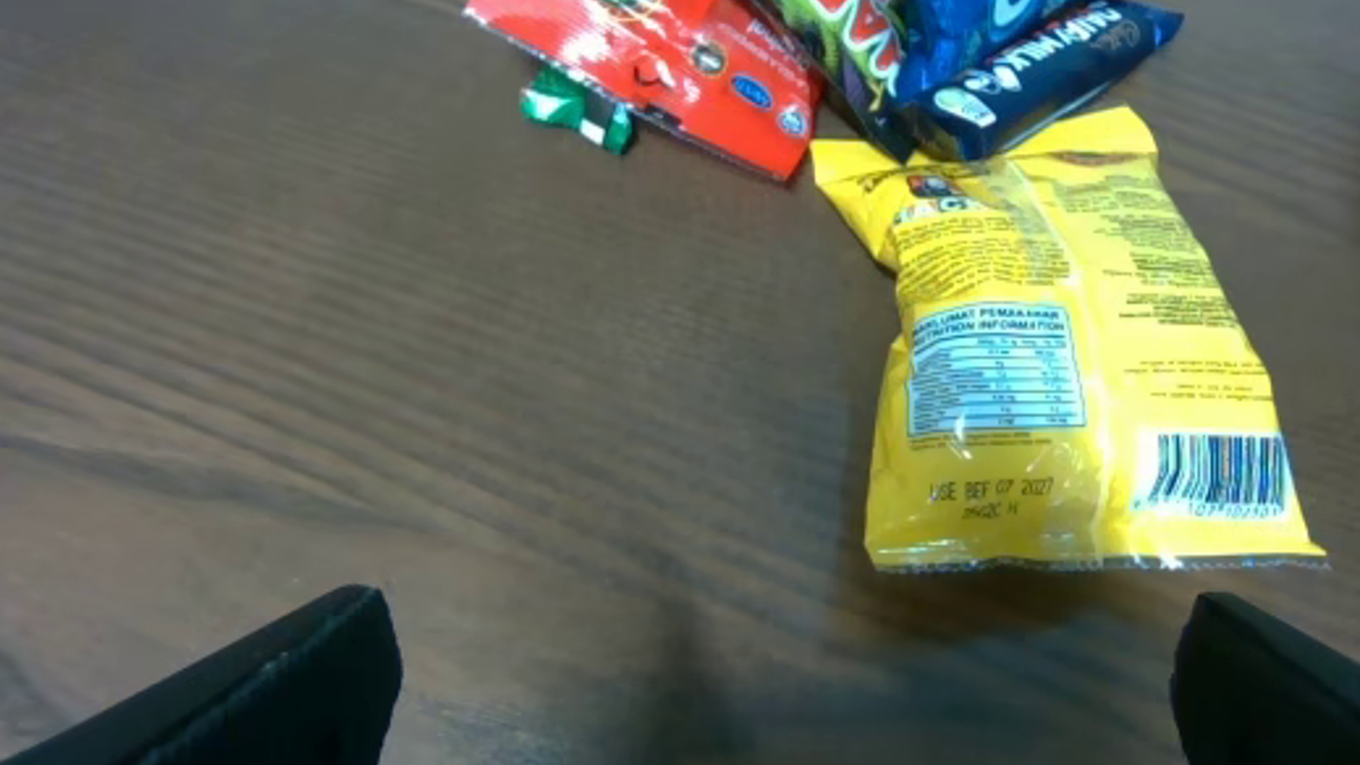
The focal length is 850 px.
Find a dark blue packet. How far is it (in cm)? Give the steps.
Pixel: (1038, 82)
Edges: (1026, 37), (1071, 112)
Span in the image = √((1071 - 1026)² + (112 - 37)²) = 87 px
True span ≈ 3.0 cm
Distance from the camera = focal length × true span / span in the image = 850 × 3.0 / 87 = 29.3 cm
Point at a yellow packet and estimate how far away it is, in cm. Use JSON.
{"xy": [1078, 451], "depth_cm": 19.2}
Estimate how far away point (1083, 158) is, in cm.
26.1
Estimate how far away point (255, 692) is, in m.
0.072
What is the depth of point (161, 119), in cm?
27.3
